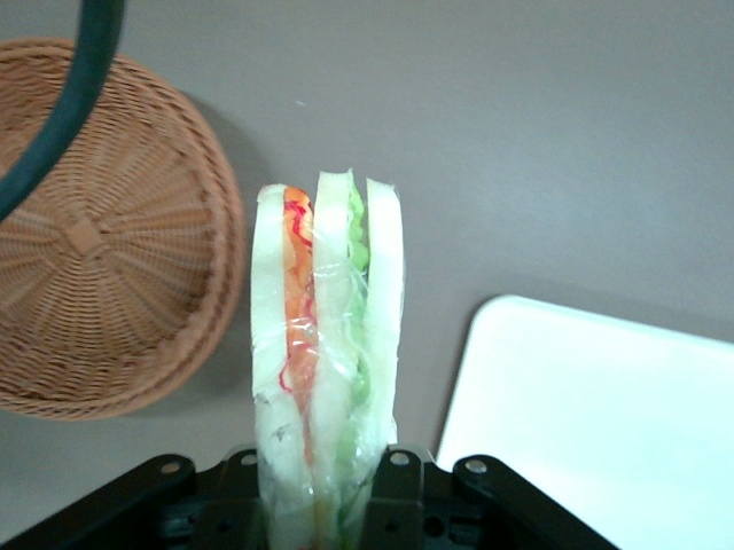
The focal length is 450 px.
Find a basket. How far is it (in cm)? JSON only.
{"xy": [104, 264], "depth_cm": 37.7}
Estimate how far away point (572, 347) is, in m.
0.400
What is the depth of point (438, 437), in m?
0.414
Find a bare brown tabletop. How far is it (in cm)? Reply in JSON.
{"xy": [551, 150], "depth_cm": 38.2}
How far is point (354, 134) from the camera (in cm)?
38.1
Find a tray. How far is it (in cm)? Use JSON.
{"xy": [596, 425], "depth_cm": 40.9}
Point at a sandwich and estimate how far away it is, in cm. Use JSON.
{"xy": [327, 367], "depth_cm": 12.7}
